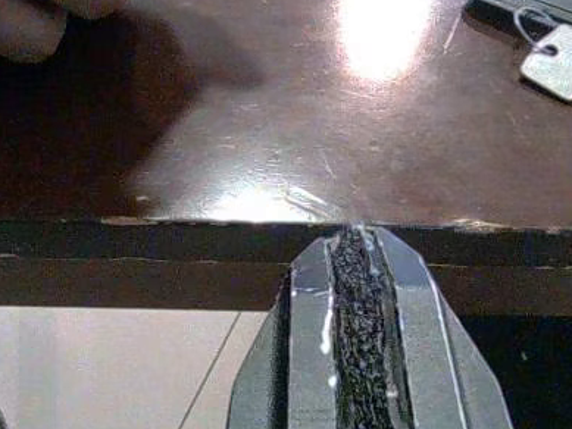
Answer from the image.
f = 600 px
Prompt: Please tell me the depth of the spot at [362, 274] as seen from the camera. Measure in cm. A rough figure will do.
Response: 9 cm

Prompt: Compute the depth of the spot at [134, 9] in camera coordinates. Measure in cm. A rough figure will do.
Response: 17 cm

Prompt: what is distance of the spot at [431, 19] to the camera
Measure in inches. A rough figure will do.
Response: 7 in

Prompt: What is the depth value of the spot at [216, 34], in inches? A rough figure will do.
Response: 6 in

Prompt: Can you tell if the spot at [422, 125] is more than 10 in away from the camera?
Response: no

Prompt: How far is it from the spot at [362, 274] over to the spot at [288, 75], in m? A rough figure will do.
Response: 0.08 m

